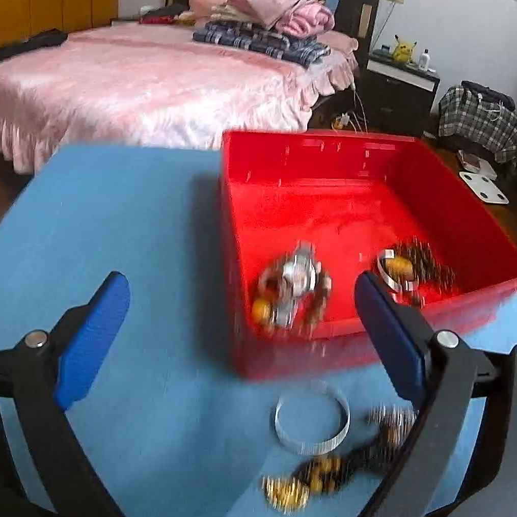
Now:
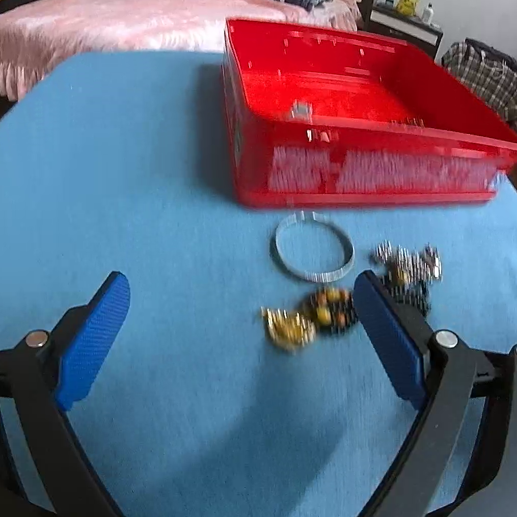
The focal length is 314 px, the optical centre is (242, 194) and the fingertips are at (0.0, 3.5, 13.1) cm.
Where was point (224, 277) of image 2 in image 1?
[226, 453]
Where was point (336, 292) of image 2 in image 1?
[328, 463]
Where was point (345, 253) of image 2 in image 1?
[340, 421]
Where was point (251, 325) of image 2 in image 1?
[250, 495]
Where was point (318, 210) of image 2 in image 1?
[316, 375]
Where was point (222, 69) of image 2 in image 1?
[218, 185]
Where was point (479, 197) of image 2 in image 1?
[478, 324]
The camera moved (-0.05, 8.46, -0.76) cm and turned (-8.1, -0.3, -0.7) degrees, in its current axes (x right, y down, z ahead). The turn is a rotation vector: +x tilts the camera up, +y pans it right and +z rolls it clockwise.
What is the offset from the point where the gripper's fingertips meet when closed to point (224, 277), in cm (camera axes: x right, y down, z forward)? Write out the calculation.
Same point in image 1: (226, 453)
Lens distortion: too large to triangulate
Depth ≈ 16.1 cm
Right of the camera = (x - centre x) · depth / focal length = (224 - 242) · 16.1 / 314 = -0.9 cm
Down from the camera = (y - centre y) · depth / focal length = (277 - 194) · 16.1 / 314 = 4.3 cm
Offset = (right, down, depth) - fingertips = (-0.9, 4.3, 16.1) - (0.0, 3.5, 13.1) = (-0.9, 0.8, 3.0) cm
Would the fingertips close on that exact spot? no
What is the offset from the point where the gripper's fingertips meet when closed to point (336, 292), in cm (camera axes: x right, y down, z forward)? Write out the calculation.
Same point in image 1: (328, 463)
Lens distortion: too large to triangulate
Depth ≈ 14.9 cm
Right of the camera ≈ 4.8 cm
Down from the camera ≈ 5.0 cm
Offset = (right, down, depth) - fingertips = (4.8, 5.0, 14.9) - (0.0, 3.5, 13.1) = (4.8, 1.5, 1.8) cm
Would the fingertips close on that exact spot? no
